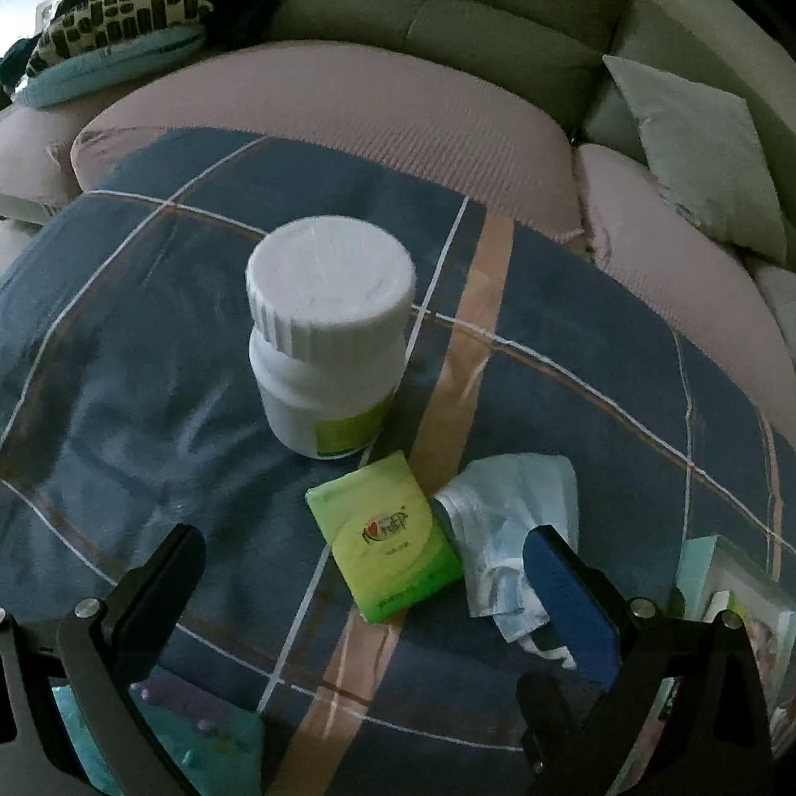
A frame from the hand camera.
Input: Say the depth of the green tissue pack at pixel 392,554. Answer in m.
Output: 0.15m
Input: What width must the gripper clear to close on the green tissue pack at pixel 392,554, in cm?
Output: 5cm
